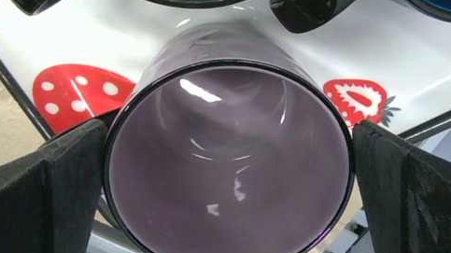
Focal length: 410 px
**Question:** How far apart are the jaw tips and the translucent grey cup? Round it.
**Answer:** approximately 4 cm

